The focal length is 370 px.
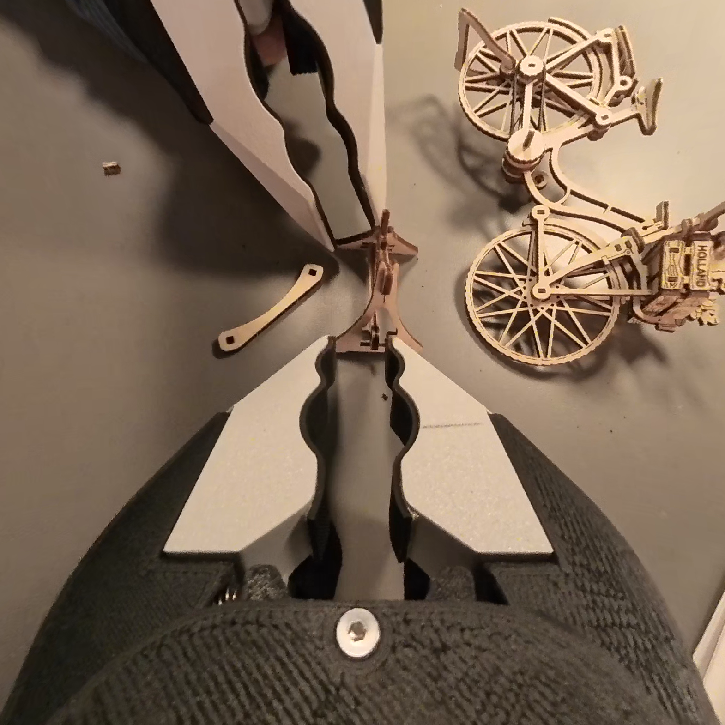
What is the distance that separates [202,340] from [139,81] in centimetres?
15.4

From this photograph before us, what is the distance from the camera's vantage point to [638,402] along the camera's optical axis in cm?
16.7

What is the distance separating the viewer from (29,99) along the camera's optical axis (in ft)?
0.616

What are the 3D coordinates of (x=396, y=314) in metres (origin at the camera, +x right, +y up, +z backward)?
(0.015, 0.020, -0.159)

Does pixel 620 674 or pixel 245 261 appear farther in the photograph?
pixel 245 261

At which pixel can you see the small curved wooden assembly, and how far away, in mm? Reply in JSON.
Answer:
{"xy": [381, 288], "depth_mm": 148}

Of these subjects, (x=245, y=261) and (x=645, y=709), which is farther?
(x=245, y=261)

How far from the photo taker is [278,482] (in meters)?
0.076

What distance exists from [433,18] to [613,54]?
0.125m

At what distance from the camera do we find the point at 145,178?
0.180m

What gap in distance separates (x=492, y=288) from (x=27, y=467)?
0.196 meters

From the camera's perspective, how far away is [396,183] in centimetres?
19.6

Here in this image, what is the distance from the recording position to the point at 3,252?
15.8 centimetres

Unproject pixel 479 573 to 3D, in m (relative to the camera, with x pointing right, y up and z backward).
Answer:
(0.020, -0.036, -0.062)

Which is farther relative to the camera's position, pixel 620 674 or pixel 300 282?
pixel 300 282

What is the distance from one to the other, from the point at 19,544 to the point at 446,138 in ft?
0.857

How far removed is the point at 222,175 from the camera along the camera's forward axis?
18.5cm

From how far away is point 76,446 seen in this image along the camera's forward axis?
135mm
